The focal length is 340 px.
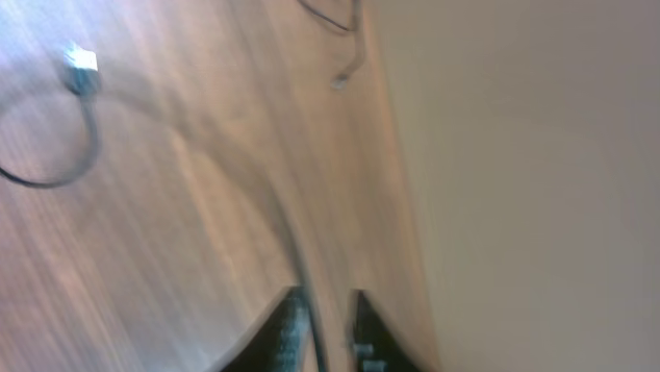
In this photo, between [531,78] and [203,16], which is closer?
[203,16]

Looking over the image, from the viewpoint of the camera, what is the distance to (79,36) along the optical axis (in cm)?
32.9

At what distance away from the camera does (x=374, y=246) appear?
2.019ft

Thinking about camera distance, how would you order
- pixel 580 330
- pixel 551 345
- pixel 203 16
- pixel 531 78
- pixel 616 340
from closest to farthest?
pixel 203 16 < pixel 531 78 < pixel 616 340 < pixel 580 330 < pixel 551 345

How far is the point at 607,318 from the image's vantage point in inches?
18.54

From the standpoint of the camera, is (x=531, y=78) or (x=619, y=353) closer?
(x=531, y=78)

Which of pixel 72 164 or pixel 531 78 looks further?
pixel 531 78

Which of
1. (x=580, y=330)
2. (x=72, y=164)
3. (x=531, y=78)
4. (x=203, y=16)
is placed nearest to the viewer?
(x=72, y=164)

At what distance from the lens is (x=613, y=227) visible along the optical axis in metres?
0.424

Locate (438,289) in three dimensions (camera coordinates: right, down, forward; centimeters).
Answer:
(22.7, 21.5, 70.2)

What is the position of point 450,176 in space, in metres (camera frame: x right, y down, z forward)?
(0.206, -0.016, 0.576)

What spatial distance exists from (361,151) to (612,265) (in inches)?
15.16

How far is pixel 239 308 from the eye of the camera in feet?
1.499

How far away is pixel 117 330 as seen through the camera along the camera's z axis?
0.366 m

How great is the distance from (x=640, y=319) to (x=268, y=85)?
586mm

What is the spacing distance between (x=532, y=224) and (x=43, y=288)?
60.8cm

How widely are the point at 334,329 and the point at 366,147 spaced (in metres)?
0.315

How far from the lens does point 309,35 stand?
497 millimetres

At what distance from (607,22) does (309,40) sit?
35.8 centimetres

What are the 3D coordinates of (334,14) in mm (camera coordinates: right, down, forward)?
(7, -267, 523)

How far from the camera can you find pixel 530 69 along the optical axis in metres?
0.425

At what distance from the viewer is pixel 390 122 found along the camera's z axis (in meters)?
0.620

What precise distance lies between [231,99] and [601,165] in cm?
46.6
